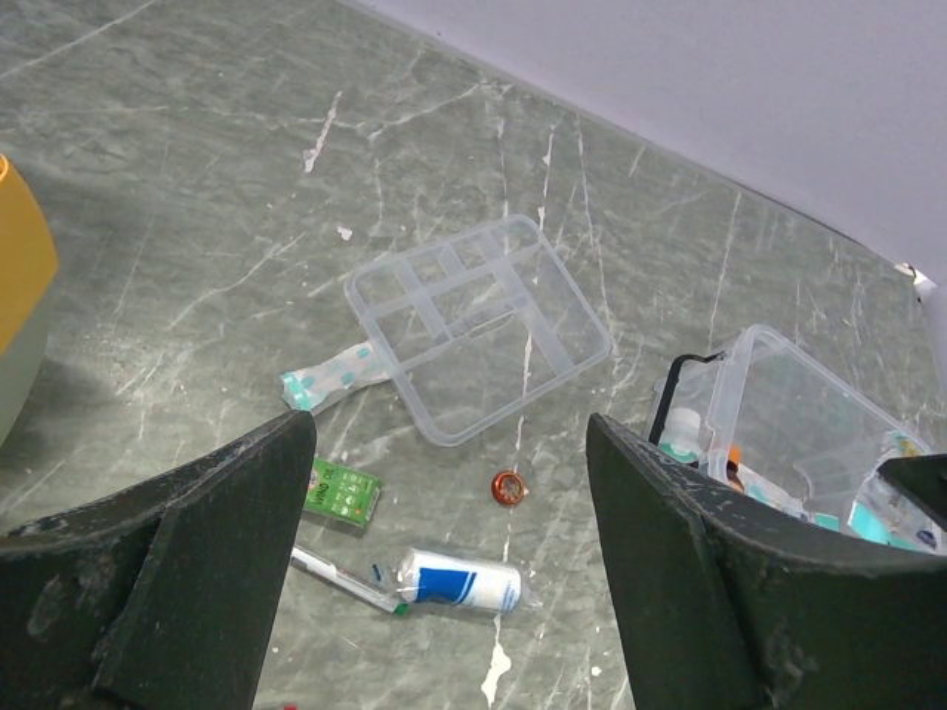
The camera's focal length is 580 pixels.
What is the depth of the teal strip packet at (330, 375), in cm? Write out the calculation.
Real span ≈ 2.9 cm
Edge pixels: (325, 361), (340, 398)
Span in pixels = √((340 - 325)² + (398 - 361)²) = 40 px
Depth = focal length · real span / span in pixels = 580 · 2.9 / 40 = 42.0 cm
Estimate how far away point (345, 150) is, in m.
0.521
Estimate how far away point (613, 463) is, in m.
0.123
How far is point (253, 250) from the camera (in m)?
0.450
